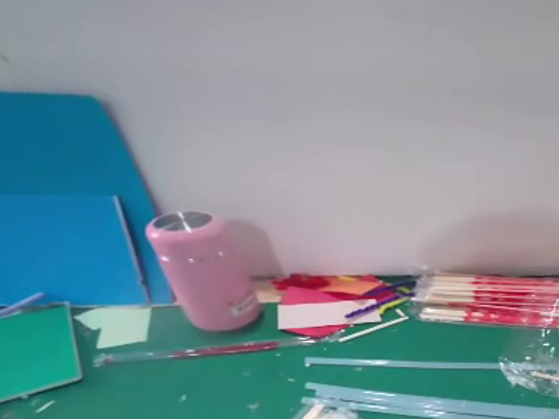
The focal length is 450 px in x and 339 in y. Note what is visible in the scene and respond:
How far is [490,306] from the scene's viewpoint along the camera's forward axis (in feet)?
1.394

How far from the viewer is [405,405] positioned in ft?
1.047

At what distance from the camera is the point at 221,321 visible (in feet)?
1.493

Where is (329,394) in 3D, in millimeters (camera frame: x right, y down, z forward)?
(34, 197, 344)

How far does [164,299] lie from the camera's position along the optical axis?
0.535 m

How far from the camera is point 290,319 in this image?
463 millimetres

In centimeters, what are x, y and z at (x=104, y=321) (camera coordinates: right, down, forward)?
(-18.0, 15.6, 51.3)

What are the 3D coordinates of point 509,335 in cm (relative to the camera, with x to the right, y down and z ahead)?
(21.3, 15.0, 37.8)

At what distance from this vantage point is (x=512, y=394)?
0.311 metres

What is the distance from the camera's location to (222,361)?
1.381 feet

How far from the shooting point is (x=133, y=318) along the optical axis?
0.513 metres

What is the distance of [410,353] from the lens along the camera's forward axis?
0.384 metres
